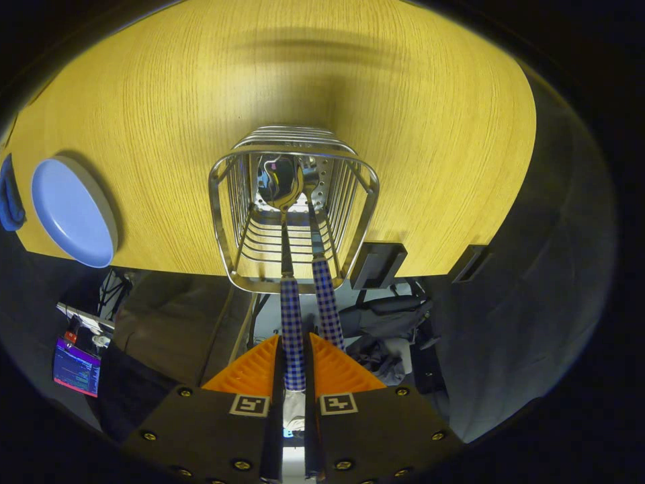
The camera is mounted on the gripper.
nearest to cam (the spot at pixel <158, 353>|the spot at pixel <203, 192>) ... spot at pixel <203, 192>
nearest to cam (the spot at pixel <300, 92>|the spot at pixel <437, 149>) ... spot at pixel <300, 92>
nearest to cam (the table at <433, 134>|the spot at pixel <142, 240>) ... table at <433, 134>
nearest to cam (the spot at pixel <465, 206>|the spot at pixel <378, 163>) ... spot at pixel <378, 163>
distance between the spot at pixel <437, 149> and the table at <433, 134> (inches) ... 0.7
3D dist the spot at pixel <203, 192> to the spot at pixel <158, 353> (inches) ... 13.1
line length the spot at pixel <465, 206> to the spot at pixel <378, 163> (inches) ... 5.5
